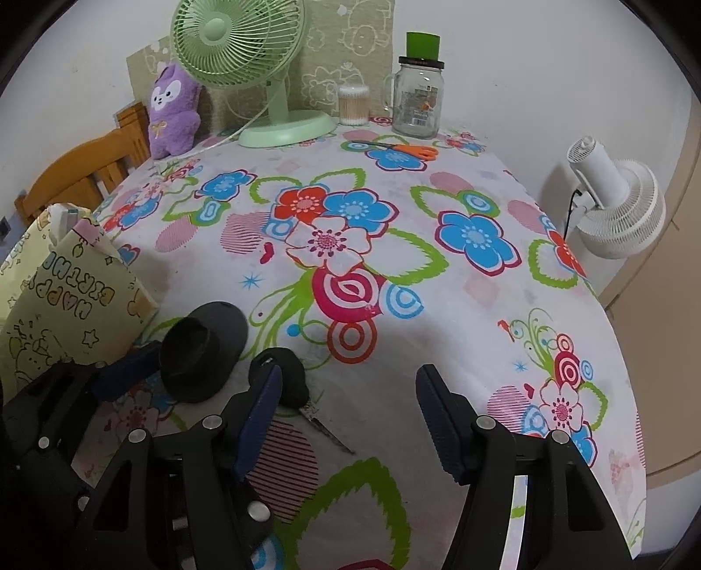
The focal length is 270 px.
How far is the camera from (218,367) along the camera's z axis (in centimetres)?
13.8

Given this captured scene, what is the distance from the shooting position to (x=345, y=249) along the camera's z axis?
0.661ft

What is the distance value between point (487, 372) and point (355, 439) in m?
0.09

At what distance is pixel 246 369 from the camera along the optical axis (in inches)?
5.74

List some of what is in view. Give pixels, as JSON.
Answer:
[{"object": "key", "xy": [288, 387]}]

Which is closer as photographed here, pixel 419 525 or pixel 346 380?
pixel 419 525

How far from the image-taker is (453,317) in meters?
0.16

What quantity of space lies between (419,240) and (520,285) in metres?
0.09

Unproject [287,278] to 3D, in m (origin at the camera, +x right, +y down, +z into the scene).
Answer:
(-0.043, -0.015, 0.186)

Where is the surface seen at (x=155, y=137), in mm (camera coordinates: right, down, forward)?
(-382, -322, 359)

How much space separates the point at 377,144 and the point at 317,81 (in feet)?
0.77

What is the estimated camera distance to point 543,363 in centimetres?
14.0

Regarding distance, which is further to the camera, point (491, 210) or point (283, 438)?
point (491, 210)

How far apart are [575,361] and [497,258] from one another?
0.10 meters

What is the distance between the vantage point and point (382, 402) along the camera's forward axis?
13.3 cm

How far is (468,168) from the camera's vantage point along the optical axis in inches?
11.91

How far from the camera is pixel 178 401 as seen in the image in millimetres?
130

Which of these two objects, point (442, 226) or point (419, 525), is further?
point (442, 226)
